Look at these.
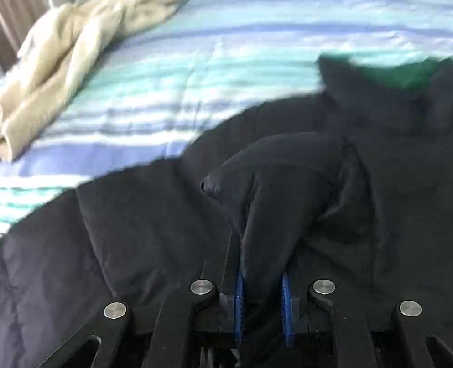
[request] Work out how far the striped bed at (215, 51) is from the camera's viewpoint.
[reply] 42.1 cm.
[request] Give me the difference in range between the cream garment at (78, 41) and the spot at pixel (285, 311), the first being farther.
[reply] 37.2 cm.
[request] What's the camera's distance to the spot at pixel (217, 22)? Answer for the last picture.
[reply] 50.7 cm.
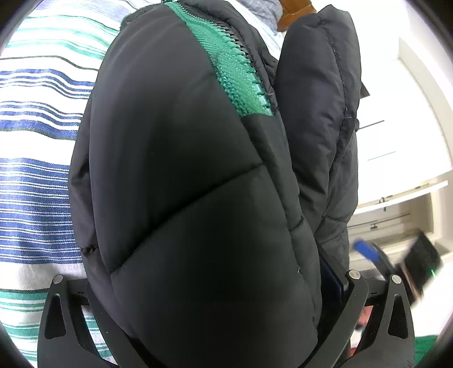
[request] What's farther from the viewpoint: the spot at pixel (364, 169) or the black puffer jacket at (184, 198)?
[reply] The spot at pixel (364, 169).
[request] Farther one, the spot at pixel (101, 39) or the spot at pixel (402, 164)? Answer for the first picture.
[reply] The spot at pixel (101, 39).
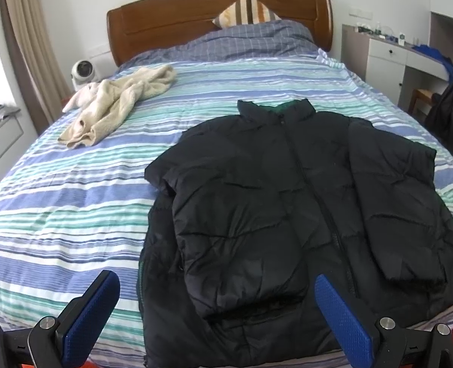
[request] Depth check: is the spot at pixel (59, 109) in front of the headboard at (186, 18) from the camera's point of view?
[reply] No.
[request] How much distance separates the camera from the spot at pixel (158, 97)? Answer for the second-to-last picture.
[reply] 5.0 cm.
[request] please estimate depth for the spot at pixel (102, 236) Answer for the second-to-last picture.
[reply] 5.5 cm.
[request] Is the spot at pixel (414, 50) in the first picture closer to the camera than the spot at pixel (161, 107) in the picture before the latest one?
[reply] No.
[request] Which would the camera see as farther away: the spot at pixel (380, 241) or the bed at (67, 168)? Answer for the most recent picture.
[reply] The bed at (67, 168).
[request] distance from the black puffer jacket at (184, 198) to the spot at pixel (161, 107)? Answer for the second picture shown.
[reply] 3.1 cm.
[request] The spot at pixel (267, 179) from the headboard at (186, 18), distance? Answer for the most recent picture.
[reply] 169.6 cm.
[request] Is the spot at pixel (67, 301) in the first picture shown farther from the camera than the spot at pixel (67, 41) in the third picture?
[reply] No.
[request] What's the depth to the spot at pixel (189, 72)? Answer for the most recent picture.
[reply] 111.6 cm.
